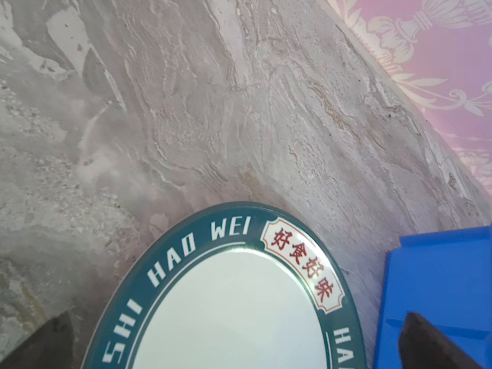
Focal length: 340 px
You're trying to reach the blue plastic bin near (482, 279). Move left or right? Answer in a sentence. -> Pretty sure it's right.
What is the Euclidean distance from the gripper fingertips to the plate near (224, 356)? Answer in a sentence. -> That's about 4.6 in.
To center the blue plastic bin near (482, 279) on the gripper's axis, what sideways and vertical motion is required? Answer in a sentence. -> The gripper should go 6.3 in right and 3.4 in down.
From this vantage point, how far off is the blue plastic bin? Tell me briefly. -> About 8.6 in.
